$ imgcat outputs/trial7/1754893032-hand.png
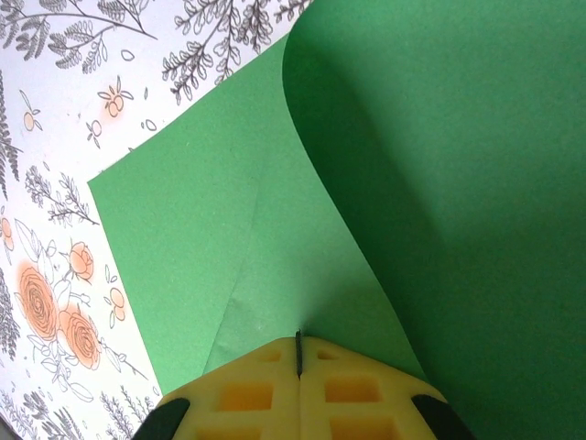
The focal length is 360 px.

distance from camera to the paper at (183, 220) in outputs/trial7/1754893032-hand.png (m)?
0.110 metres

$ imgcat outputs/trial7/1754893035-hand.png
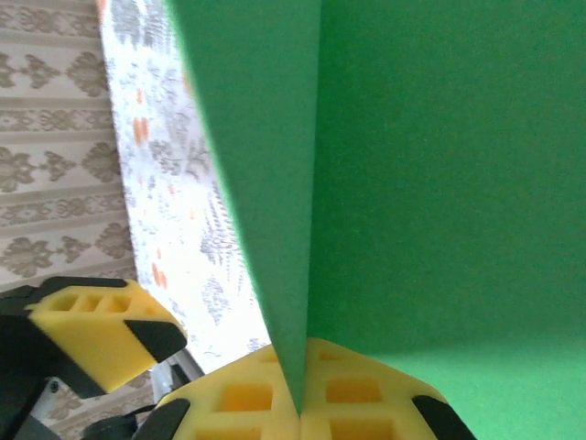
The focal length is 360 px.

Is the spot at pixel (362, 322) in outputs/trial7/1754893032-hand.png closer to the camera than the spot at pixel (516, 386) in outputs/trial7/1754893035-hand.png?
yes

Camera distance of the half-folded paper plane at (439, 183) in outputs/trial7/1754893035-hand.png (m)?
0.110 metres

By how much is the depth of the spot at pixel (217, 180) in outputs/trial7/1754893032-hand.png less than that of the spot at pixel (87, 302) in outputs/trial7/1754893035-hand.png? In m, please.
0.055 metres

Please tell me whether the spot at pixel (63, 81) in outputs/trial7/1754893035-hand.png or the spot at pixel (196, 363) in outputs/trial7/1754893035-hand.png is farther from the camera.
the spot at pixel (63, 81) in outputs/trial7/1754893035-hand.png

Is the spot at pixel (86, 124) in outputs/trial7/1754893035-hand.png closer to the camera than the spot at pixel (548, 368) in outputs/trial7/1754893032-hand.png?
no

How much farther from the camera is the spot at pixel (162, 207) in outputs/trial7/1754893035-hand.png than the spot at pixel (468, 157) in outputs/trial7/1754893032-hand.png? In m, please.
0.370 metres

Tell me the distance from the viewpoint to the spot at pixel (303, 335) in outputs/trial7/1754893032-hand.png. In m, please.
0.091 metres

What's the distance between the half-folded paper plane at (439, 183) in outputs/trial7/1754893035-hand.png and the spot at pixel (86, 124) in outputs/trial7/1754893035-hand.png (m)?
0.634 metres

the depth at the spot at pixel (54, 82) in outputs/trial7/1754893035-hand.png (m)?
0.551 metres

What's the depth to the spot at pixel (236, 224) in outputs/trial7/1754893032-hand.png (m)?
0.098 metres

